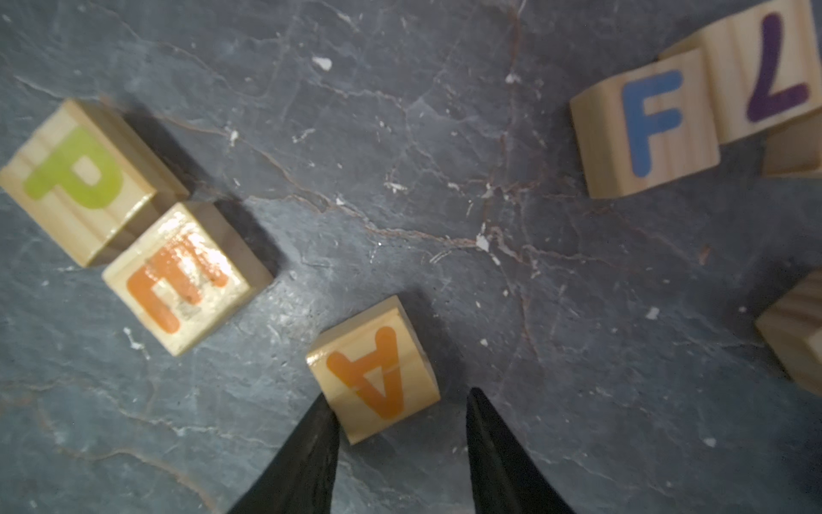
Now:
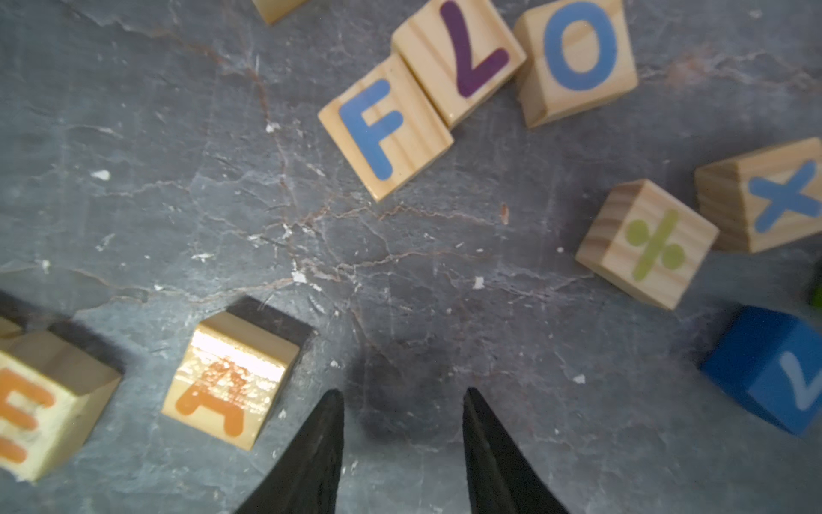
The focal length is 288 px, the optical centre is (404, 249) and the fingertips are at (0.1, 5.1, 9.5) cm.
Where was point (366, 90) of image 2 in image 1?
[657, 76]
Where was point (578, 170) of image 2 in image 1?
[792, 236]
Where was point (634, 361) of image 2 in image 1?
[767, 443]
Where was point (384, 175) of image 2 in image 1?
[640, 172]
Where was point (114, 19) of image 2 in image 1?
out of view
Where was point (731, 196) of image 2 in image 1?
out of view
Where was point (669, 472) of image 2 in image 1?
out of view
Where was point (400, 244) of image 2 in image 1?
[593, 246]
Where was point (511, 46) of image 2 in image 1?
[816, 86]
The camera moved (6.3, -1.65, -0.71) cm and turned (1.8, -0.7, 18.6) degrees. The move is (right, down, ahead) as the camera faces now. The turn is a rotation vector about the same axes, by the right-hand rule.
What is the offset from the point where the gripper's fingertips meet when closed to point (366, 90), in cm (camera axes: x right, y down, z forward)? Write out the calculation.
In image 1: (657, 76)
Lens distortion: small
Without the rotation = (657, 76) rotated by (-1.8, 0.7, -18.6) degrees = (591, 16)
Parallax in x = 591 − 366 = 225 px
Pixels from centre = 591 − 404 = 187 px
Depth = (focal length × move right − pixels from centre × move ahead) / parallax = (288 × 6.3 − 187 × (-0.71)) / 225 = (1814.4 − (-132.77)) / 225 = 1947.17 / 225 = 8.7 cm
Right of the camera ≈ -1.1 cm
Down from the camera ≈ -4.4 cm
Offset = (right, down, depth) − fingertips = (-1.1, -4.4, 8.7) − (0.1, 5.1, 9.5) = (-1.2, -9.5, -0.8) cm
Is that point where the fingertips would close? no
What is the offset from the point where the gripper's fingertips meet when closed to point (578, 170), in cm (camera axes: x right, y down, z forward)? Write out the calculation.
In image 1: (792, 236)
Lens distortion: small
Without the rotation = (792, 236) rotated by (-1.8, 0.7, -18.6) degrees = (776, 120)
Parallax in x = 776 − 578 = 198 px
Pixels from centre = 776 − 404 = 372 px
Depth = (focal length × move right − pixels from centre × move ahead) / parallax = (288 × 6.3 − 372 × (-0.71)) / 198 = (1814.4 − (-264.12)) / 198 = 2078.52 / 198 = 10.5 cm
Right of the camera ≈ 6.4 cm
Down from the camera ≈ -2.7 cm
Offset = (right, down, depth) − fingertips = (6.4, -2.7, 10.5) − (0.1, 5.1, 9.5) = (6.3, -7.8, 1.0) cm
Is that point where the fingertips would close? no
